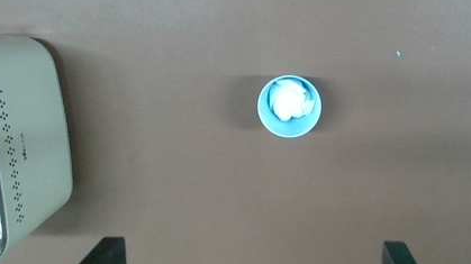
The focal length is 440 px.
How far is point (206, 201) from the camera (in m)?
0.641
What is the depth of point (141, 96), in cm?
61.5
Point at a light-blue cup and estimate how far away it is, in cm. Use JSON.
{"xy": [292, 128], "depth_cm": 57.6}
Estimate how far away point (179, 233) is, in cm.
65.0
